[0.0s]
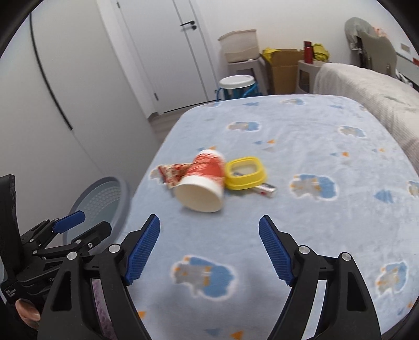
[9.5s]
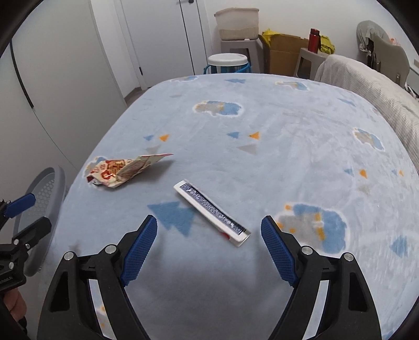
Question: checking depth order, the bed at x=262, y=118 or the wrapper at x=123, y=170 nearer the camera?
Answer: the wrapper

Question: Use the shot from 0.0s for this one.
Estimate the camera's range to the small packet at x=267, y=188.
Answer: 23.3 centimetres

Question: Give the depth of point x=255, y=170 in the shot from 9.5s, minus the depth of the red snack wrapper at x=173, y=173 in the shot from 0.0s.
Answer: -10.6 centimetres

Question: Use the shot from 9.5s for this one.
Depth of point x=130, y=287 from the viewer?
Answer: 11.1 centimetres

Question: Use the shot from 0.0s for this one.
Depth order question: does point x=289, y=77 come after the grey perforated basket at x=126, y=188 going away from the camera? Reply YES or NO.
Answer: YES

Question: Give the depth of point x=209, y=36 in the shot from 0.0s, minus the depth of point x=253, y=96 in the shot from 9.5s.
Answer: 91.5 centimetres

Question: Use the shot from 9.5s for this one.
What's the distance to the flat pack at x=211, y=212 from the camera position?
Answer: 13.7 centimetres

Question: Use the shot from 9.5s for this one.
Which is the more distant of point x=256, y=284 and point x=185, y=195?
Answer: point x=185, y=195

